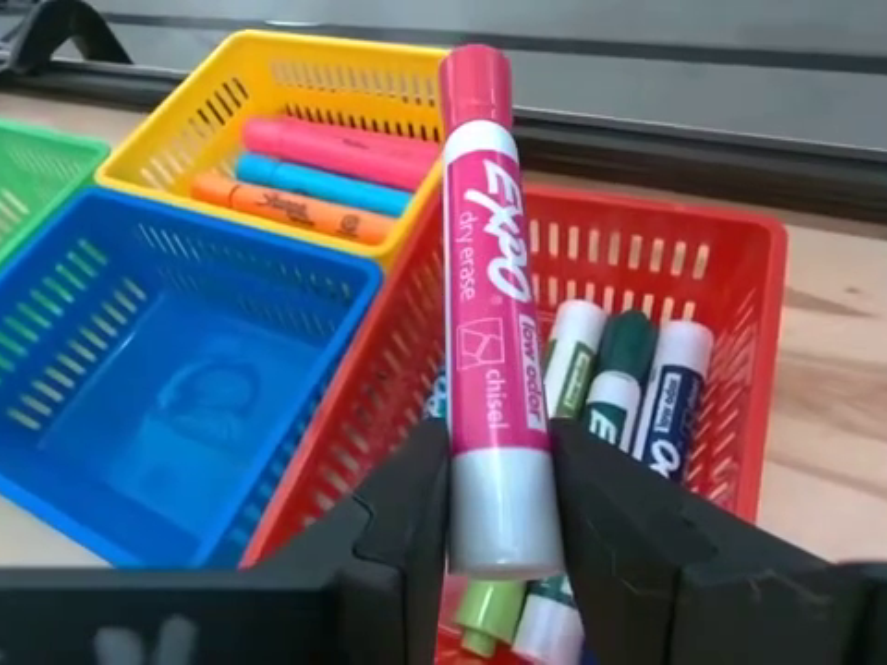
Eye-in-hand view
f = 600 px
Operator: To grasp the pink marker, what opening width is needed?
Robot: 1.6 cm
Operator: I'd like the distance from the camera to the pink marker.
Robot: 10.8 cm
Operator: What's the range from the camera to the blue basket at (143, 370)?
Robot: 26.3 cm
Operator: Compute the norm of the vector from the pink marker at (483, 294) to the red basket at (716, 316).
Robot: 12.8 cm
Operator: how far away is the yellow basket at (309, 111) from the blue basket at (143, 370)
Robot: 15.5 cm
